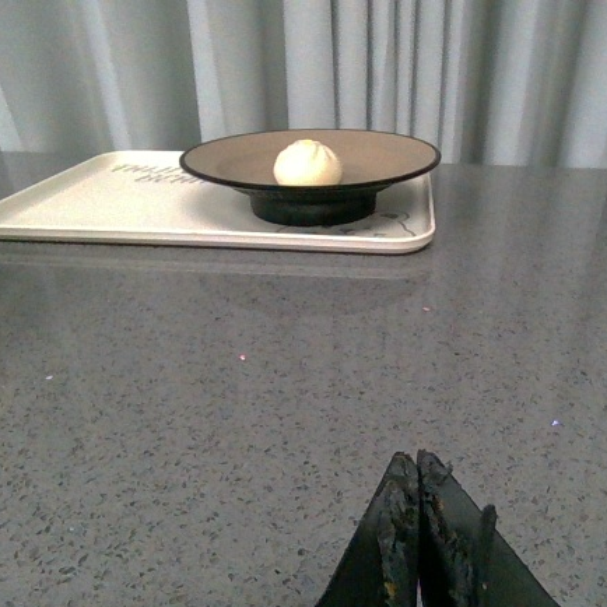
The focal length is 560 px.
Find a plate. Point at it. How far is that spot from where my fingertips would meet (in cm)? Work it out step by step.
Where the fingertips would meet: at (399, 467), depth ≈ 10.0 cm
Plate: at (378, 160), depth ≈ 53.8 cm
Forward = object depth - fingertip depth = 53.8 - 10.0 = 43.8 cm
Right of the fingertips ≈ 1.4 cm
Down from the fingertips ≈ -19.9 cm
Straight-line distance = √(forward² + right² + down²) = √(43.8² + 1.4² + (-19.9)²) = 48.1 cm
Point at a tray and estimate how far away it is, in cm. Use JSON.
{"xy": [120, 196], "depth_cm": 53.9}
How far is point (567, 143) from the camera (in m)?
0.687
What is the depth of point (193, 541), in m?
0.193
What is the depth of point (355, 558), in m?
0.071
